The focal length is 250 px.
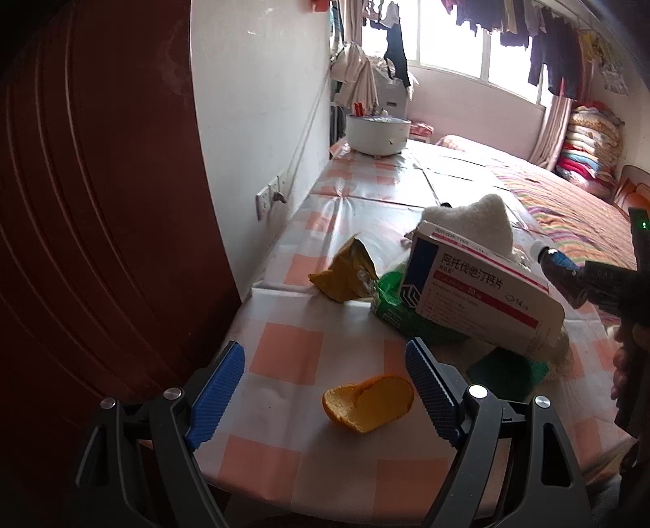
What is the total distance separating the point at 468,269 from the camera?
0.175 meters

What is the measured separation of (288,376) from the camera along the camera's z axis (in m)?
0.194

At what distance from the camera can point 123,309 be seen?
0.516 ft

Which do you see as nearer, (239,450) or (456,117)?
(239,450)

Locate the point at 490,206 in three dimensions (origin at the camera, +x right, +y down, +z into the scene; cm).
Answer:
(16.4, -6.9, 20.0)

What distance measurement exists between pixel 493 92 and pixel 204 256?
3069 millimetres

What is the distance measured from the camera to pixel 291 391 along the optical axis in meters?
0.184

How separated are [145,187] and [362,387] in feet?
0.752

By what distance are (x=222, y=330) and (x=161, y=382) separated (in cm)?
11.9

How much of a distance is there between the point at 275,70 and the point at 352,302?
782 mm

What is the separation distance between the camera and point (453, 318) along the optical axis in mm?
188

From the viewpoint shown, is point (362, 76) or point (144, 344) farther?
point (362, 76)

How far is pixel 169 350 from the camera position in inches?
8.64

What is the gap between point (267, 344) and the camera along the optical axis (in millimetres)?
215

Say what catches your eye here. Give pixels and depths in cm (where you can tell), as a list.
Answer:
- crumpled yellow wrapper (345,276): 23.7 cm
- white pot (378,132): 59.7 cm
- dark red wooden panel (81,203)
- green packet (390,301): 23.1 cm
- orange peel (368,402): 15.8 cm
- fluffy white toy (479,223): 20.0 cm

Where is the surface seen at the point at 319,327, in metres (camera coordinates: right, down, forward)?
(-0.005, 0.048, 0.233)

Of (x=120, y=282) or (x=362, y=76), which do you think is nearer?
(x=120, y=282)

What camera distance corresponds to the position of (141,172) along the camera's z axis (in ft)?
0.483
